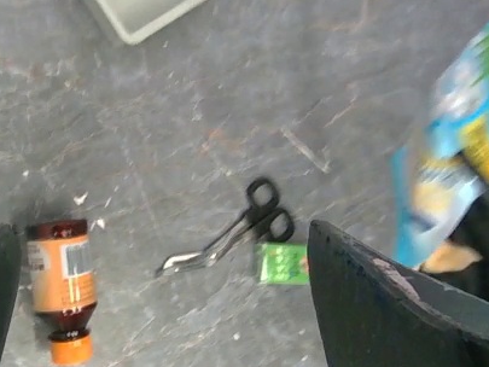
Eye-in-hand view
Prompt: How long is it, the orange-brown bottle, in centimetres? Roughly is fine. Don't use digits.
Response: Ten centimetres.

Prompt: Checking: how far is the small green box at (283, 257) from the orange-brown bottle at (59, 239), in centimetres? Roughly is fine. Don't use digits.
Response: Twenty-one centimetres.

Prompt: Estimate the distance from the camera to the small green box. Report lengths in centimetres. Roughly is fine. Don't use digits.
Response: Forty-six centimetres.

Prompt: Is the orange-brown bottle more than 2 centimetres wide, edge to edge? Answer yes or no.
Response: Yes.

